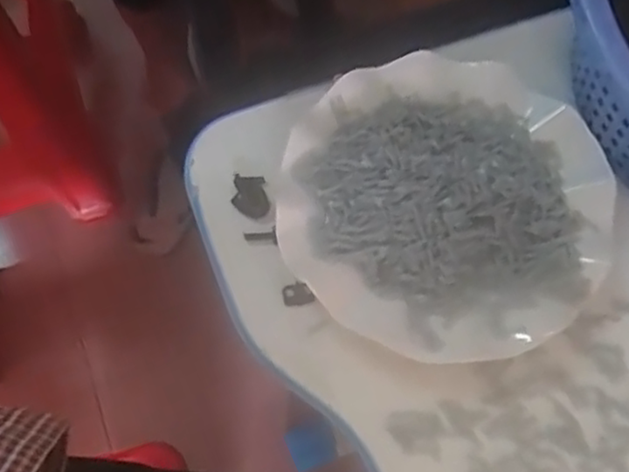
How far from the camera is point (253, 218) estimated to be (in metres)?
0.414

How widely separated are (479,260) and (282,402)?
2.192ft

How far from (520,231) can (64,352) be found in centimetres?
79.5

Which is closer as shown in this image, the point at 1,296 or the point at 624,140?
the point at 624,140

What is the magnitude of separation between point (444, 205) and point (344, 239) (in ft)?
0.189

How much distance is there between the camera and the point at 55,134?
1116mm

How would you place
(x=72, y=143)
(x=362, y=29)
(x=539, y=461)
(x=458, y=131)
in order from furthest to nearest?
(x=72, y=143)
(x=362, y=29)
(x=458, y=131)
(x=539, y=461)

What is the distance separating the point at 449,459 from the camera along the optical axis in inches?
14.43

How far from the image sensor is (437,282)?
0.389 m

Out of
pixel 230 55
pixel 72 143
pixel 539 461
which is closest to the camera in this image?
pixel 539 461

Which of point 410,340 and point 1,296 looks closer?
point 410,340

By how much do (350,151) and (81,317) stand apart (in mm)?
755

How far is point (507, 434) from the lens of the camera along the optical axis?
37.2 centimetres

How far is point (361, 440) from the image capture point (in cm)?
36.9

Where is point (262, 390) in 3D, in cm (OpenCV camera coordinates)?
(-7.5, 22.4, 100.5)

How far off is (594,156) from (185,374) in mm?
732

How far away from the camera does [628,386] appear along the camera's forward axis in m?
0.386

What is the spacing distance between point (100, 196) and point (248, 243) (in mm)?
707

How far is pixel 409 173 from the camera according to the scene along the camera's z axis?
392mm

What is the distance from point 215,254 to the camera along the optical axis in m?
0.410

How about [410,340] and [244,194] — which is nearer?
[410,340]

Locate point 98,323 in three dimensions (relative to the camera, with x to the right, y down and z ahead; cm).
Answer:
(-32.6, 13.2, 103.3)

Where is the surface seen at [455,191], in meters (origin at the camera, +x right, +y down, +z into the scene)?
(0.077, -0.024, 0.389)
